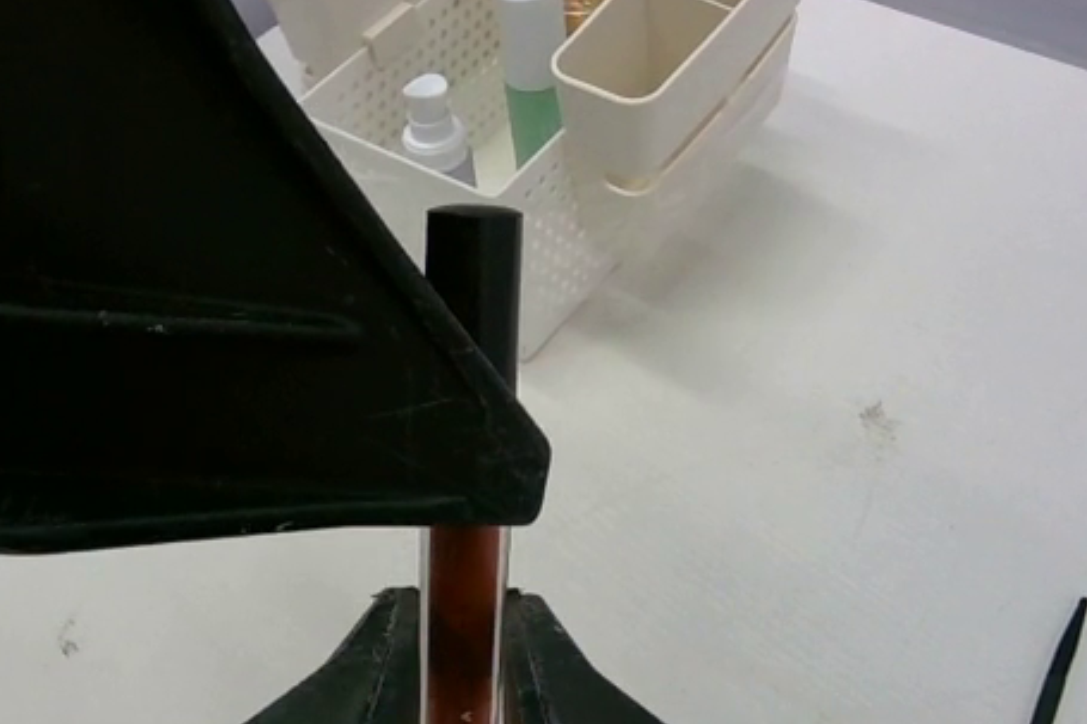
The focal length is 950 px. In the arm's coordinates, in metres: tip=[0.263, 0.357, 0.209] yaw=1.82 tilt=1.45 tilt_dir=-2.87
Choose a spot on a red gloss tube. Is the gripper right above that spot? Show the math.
Red gloss tube: at (462, 701)
Where the gripper would land: (460, 613)
Offset right in the image ≈ -0.001 m
Offset up in the image ≈ -0.014 m
Image right, in the arm's axes = (cos(yaw), sin(yaw)) = (cos(1.82), sin(1.82)) = (-0.247, 0.969)
Image up, in the arm's axes = (-sin(yaw), cos(yaw)) = (-0.969, -0.247)
Move = offset right * image right + offset up * image up = -0.001 * (-0.247, 0.969) + (-0.014) * (-0.969, -0.247) = (0.014, 0.002) m
Target = tip + move = (0.263, 0.357) + (0.014, 0.002) = (0.277, 0.359) m
Length of the move = sqrt(0.014^2 + 0.002^2) = 0.014 m
Lined up (within 0.02 m)? 0.014 < 0.02, so yes
